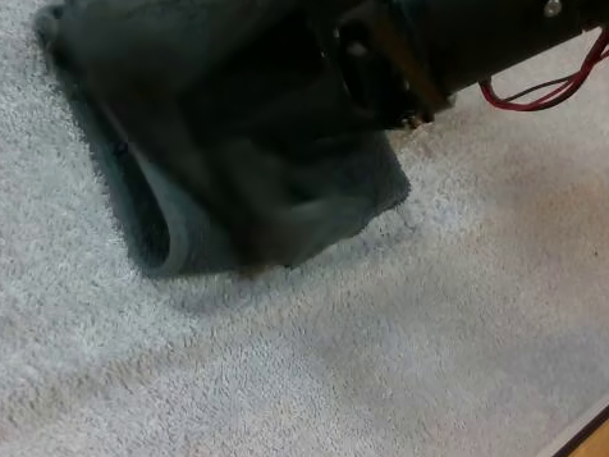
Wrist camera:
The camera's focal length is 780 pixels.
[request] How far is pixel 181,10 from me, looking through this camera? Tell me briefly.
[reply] That's 0.287 m.
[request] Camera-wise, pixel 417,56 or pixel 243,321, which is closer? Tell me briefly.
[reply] Pixel 417,56 is nearer the lens.
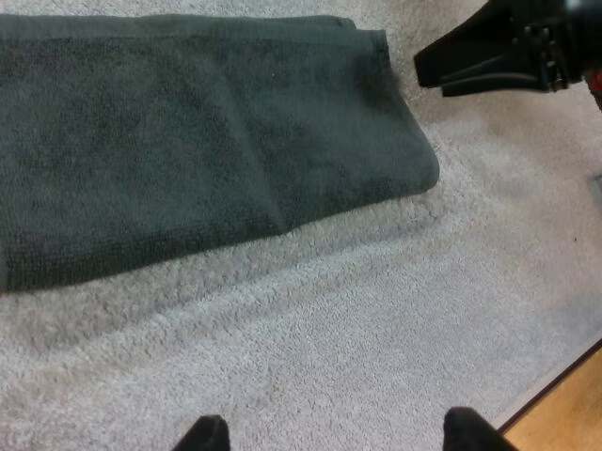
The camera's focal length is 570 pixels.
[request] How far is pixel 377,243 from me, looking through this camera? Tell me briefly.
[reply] That's 0.365 m.
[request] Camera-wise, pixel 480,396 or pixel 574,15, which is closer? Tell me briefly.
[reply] Pixel 574,15 is nearer the lens.
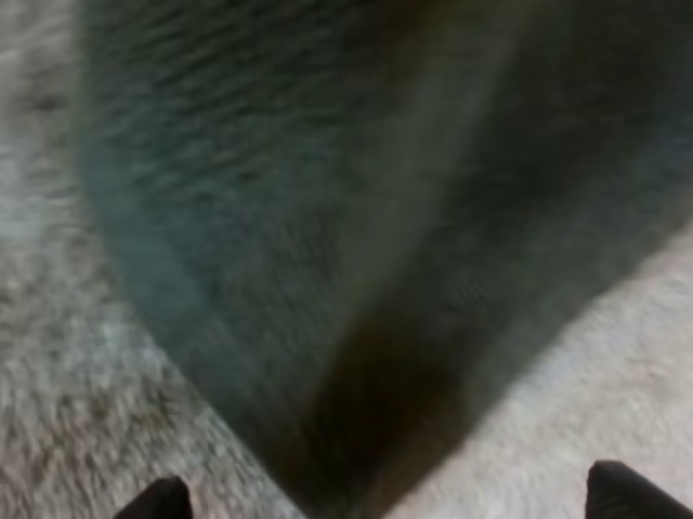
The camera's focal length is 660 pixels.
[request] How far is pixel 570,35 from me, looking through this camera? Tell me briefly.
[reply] That's 0.133 m.
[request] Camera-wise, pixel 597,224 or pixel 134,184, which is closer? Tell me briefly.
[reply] Pixel 134,184 is nearer the lens.
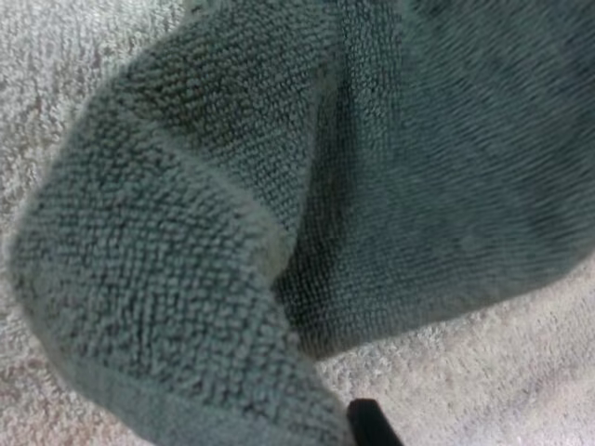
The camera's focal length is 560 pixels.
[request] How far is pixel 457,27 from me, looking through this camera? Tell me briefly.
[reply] That's 0.139 m.
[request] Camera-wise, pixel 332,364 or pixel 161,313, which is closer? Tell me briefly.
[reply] Pixel 161,313 is nearer the lens.
